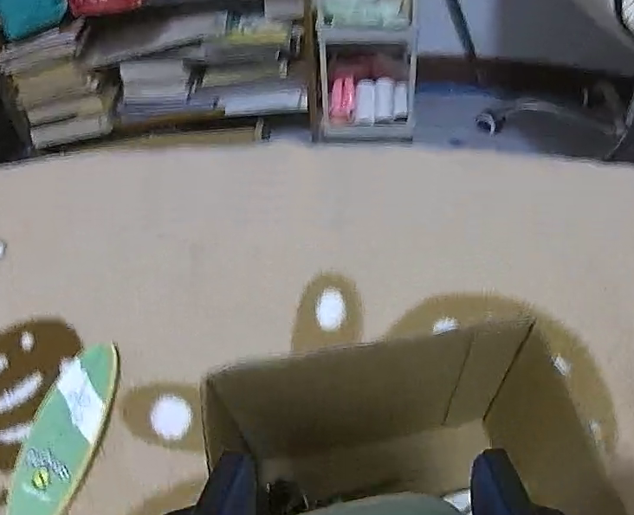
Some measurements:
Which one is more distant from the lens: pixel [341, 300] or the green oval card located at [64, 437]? pixel [341, 300]
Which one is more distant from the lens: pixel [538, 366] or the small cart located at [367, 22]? the small cart located at [367, 22]
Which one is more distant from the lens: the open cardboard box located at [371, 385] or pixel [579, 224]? pixel [579, 224]
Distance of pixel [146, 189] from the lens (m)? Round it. 0.46 metres
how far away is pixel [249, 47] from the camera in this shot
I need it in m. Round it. 1.05 metres
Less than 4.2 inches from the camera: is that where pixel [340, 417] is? nope
